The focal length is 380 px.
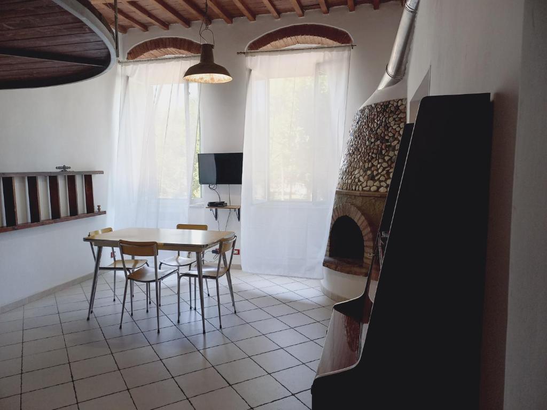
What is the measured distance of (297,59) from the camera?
4.68 metres

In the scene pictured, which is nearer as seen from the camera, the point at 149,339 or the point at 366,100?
the point at 149,339

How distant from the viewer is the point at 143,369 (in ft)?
8.79

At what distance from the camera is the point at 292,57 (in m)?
4.70

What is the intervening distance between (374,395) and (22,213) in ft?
13.5

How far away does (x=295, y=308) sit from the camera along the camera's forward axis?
3.88 meters

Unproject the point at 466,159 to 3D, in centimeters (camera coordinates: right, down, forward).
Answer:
(60, -14, 118)

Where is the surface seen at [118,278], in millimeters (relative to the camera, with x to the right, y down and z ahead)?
(-2082, 985, 5066)

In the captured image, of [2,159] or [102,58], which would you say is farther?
[2,159]

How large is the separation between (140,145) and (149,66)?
107cm

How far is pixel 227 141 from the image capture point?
5.14 meters

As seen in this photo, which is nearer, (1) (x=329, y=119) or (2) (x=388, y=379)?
(2) (x=388, y=379)

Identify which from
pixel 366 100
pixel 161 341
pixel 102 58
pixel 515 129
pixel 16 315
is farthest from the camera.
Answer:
pixel 366 100

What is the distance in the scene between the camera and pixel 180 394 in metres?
2.38

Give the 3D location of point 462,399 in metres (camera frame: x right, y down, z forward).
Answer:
(0.61, 0.63, 1.21)

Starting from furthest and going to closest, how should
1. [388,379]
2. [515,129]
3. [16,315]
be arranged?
[16,315] → [388,379] → [515,129]

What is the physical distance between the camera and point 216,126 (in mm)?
5172

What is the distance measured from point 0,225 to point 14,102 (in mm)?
1272

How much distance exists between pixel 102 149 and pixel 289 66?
2749mm

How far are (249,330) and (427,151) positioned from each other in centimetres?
260

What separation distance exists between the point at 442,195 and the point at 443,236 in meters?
0.13

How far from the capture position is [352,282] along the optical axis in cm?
383

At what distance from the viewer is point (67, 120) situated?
4559mm
